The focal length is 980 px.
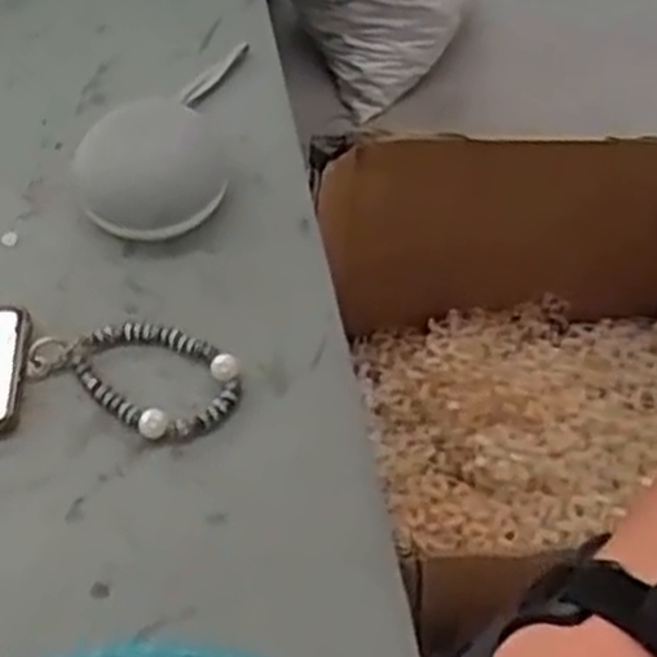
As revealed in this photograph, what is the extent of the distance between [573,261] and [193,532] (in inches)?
30.60

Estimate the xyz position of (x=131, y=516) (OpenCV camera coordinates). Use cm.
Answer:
(-10.3, 9.7, 52.0)

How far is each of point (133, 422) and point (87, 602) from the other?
96 millimetres

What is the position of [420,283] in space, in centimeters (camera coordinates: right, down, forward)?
(11.4, -5.7, 124.2)

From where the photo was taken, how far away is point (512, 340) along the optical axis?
127.6 cm

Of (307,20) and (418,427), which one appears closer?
(418,427)

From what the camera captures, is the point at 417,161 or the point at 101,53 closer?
the point at 101,53

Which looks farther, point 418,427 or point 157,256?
point 418,427

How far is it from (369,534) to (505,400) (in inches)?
26.43

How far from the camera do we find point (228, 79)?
2.292 feet

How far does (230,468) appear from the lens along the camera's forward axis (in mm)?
535

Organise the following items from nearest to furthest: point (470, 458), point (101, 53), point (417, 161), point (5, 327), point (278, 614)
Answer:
point (278, 614), point (5, 327), point (101, 53), point (417, 161), point (470, 458)

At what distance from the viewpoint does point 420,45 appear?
1521 millimetres

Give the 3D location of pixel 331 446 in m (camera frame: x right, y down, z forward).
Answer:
(0.001, 0.062, 0.543)

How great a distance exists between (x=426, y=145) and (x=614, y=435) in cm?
40.4

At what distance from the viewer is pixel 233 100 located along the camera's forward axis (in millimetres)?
684

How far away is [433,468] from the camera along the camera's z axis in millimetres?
1212

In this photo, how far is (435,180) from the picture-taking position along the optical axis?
1088 millimetres

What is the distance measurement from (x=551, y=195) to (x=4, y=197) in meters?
0.649

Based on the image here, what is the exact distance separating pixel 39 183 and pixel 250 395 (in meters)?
0.223

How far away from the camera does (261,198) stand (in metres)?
0.634

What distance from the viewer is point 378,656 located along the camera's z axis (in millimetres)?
485

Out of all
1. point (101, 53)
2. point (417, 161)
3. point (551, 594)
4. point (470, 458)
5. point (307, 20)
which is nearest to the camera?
point (551, 594)
